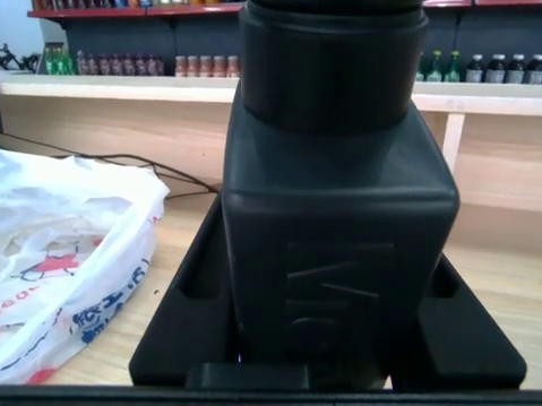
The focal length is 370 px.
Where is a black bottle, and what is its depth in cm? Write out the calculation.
Position in the image: (340, 195)
Endpoints: (223, 180), (453, 180)
Apparent size = 453 - 223 = 230 px
Physical size ~ 3.6 cm
Distance = focal length * physical size / apparent size = 370 * 3.6 / 230 = 5.8 cm
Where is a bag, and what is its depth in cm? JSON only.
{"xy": [37, 230], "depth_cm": 45.2}
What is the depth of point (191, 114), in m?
0.608
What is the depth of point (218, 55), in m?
1.823
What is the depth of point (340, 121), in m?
0.062
